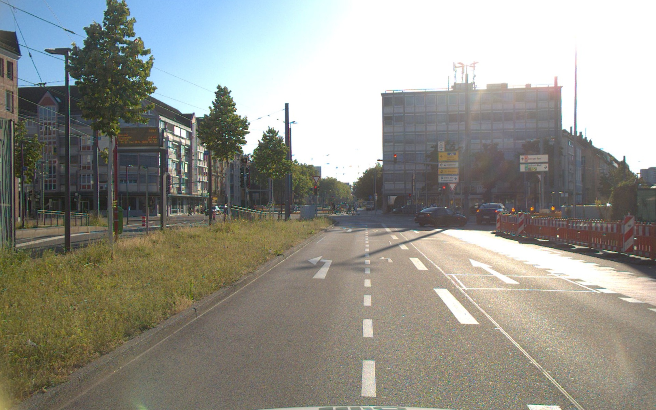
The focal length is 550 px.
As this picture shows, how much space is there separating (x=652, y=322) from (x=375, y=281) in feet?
16.6

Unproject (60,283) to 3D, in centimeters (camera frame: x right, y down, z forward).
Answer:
(-410, 117, 828)

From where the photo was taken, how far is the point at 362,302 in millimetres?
8665

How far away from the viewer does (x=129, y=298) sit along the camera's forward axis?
22.0ft

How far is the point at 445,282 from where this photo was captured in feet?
35.9

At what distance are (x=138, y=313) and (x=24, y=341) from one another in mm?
1406

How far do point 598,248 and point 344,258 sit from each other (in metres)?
10.8

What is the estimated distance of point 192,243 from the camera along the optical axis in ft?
53.7

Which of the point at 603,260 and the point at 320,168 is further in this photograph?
the point at 320,168

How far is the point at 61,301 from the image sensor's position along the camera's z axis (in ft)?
23.6

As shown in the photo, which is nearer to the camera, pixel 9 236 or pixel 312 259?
pixel 9 236

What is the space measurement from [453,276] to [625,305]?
3.84m

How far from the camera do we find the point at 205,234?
18279 mm

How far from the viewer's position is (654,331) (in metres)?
6.94

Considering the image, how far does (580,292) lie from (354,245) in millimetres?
11311

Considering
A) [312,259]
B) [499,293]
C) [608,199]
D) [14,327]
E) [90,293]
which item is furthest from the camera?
[608,199]

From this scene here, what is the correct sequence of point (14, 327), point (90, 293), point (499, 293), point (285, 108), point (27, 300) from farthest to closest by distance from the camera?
point (285, 108) → point (499, 293) → point (90, 293) → point (27, 300) → point (14, 327)

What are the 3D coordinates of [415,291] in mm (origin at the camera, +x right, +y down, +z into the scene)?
(1469, 1530, 9880)

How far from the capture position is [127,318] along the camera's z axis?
6.08 metres

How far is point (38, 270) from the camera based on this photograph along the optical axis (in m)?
9.45

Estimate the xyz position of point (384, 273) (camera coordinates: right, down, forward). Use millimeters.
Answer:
(1133, 1528, 12336)

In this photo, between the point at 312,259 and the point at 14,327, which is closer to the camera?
the point at 14,327

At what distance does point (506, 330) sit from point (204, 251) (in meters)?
9.47
